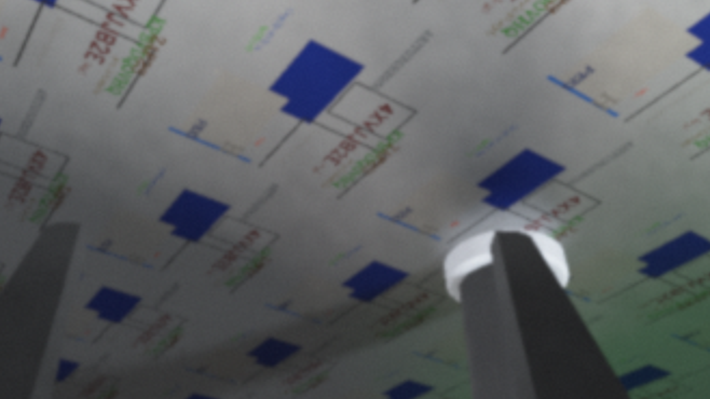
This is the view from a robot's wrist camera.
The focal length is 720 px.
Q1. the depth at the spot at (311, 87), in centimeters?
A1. 41.5 centimeters or so.

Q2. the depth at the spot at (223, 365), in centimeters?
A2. 72.3 centimeters or so.

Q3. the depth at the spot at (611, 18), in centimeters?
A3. 37.9 centimeters or so.

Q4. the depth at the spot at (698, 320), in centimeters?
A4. 65.0 centimeters or so.

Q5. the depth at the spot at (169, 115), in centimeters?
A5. 43.1 centimeters or so.

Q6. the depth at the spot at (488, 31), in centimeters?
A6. 38.4 centimeters or so.

